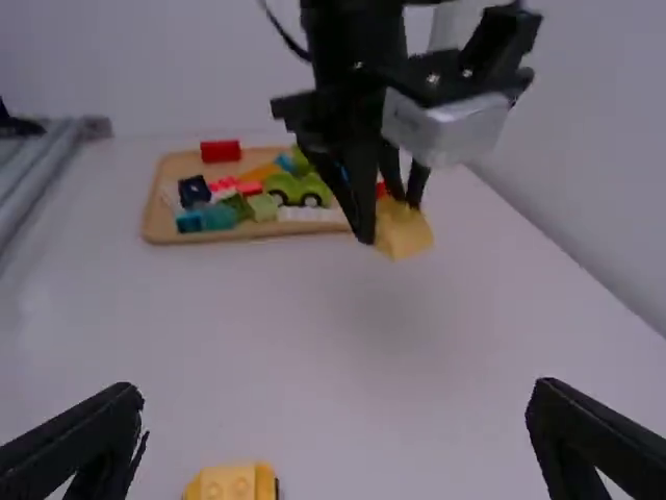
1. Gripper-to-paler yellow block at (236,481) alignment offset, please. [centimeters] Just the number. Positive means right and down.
[-6.0, +15.6]
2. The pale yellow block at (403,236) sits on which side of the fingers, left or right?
right
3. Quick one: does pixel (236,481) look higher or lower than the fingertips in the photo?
lower
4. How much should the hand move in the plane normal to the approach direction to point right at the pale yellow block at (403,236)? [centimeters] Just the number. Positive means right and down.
[+4.3, +3.3]
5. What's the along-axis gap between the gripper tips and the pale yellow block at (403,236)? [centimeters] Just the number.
17.3
